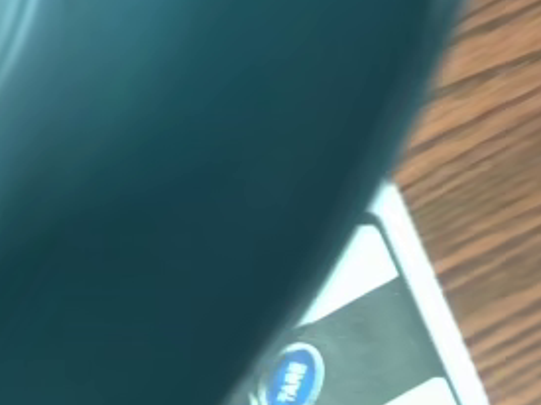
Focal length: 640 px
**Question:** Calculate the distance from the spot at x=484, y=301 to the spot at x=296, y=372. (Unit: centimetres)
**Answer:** 5.3

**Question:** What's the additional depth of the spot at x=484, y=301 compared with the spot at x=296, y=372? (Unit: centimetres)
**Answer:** 2.8

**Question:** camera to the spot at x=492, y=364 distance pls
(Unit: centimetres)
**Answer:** 15.3

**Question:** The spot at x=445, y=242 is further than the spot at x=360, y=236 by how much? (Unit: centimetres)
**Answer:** 2.6

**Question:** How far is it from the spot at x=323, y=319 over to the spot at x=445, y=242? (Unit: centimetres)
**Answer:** 4.1

